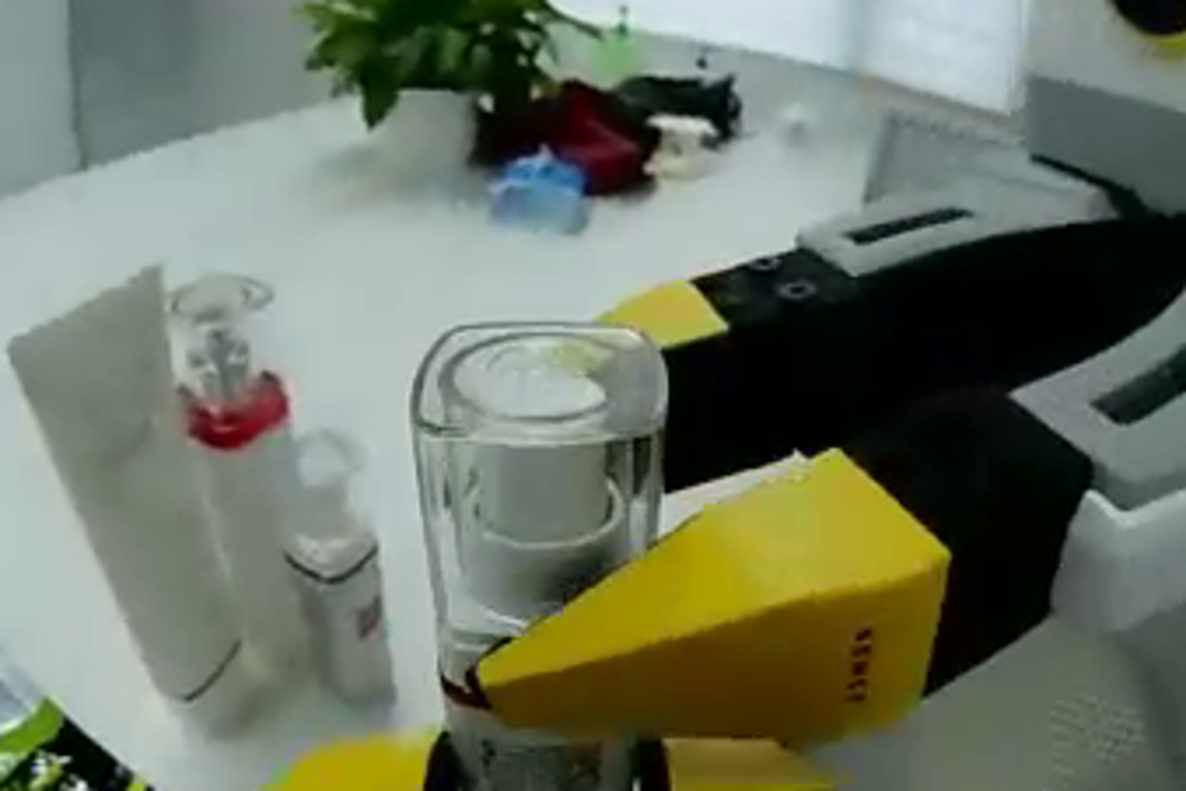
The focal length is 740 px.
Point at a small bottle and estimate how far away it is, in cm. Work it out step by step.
Position in the image: (330, 540)
Edge pixels: (296, 572), (380, 563)
Size in the image = sqrt((380 - 296)^2 + (572 - 563)^2) = 84 px
Real size ≈ 3.0 cm
Distance = focal length * real size / size in the image = 740 * 3.0 / 84 = 26.4 cm
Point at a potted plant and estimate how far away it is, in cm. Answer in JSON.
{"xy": [439, 40], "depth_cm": 81.2}
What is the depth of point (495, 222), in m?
0.83
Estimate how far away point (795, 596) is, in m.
0.06
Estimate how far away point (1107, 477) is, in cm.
6.0
